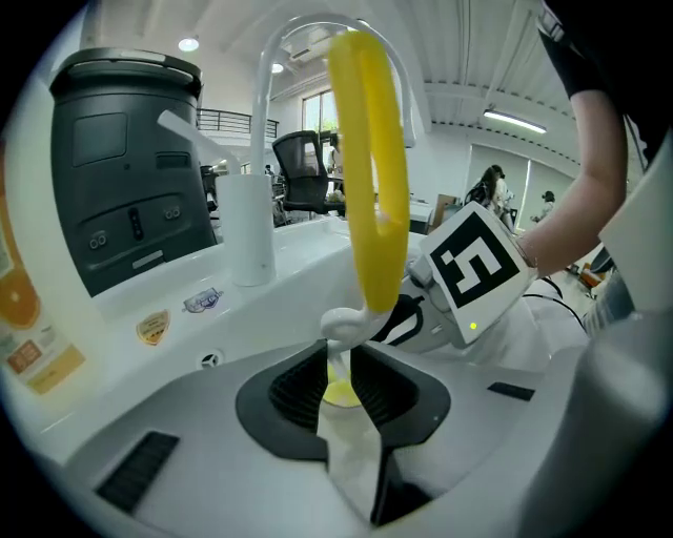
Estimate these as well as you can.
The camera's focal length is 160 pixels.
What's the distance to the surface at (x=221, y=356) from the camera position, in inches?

4.7 in

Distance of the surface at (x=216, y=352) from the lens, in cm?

11.4 cm

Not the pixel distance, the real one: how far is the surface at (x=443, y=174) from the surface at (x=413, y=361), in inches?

184.9 in

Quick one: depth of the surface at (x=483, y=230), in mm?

83 mm

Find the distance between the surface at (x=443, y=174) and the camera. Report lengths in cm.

321.7 cm

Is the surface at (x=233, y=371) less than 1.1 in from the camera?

no

